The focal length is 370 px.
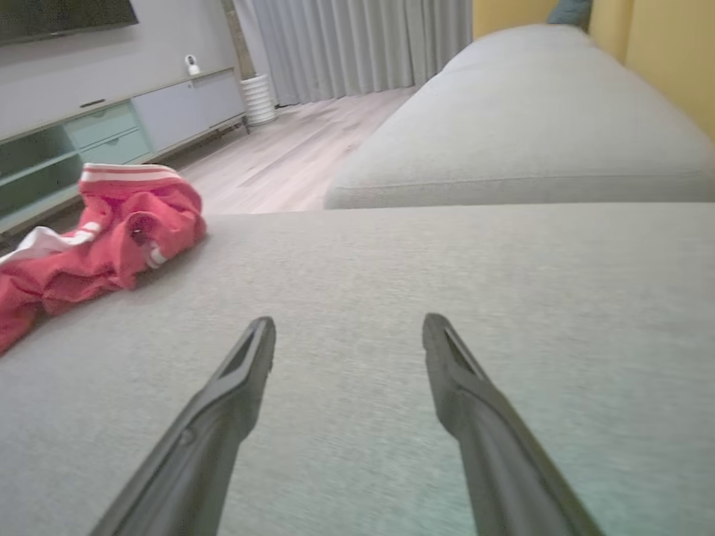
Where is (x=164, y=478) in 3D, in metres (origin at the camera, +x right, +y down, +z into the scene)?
(-0.033, 0.036, 0.059)

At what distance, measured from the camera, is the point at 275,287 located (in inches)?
11.10

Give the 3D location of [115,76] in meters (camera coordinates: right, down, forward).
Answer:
(-1.571, -1.249, 2.384)

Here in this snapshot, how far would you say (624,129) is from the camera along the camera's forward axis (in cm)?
51.0

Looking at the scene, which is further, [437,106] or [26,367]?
[437,106]

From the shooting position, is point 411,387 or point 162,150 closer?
point 411,387

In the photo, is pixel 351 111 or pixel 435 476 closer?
pixel 435 476

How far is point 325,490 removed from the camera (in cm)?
14.4

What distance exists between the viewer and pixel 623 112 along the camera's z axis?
56.2cm

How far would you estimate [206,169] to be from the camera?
2.34 metres

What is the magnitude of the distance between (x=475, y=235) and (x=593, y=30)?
6.409 feet

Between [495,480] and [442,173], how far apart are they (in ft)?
1.69

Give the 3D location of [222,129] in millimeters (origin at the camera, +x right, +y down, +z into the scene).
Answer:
(-1139, -1161, 3137)

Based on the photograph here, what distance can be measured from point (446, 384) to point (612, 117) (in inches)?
24.62

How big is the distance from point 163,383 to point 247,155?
243.5 centimetres

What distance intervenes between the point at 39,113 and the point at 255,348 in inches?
107.30

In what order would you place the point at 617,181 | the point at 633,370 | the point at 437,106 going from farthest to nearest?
1. the point at 437,106
2. the point at 617,181
3. the point at 633,370

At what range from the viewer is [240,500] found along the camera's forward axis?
0.15 metres

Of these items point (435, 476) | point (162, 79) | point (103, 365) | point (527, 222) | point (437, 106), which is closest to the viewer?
point (435, 476)

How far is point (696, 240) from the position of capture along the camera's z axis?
23.6 cm

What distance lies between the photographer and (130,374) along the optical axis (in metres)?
0.23

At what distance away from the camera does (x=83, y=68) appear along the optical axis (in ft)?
7.23

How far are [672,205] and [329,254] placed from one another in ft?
0.88
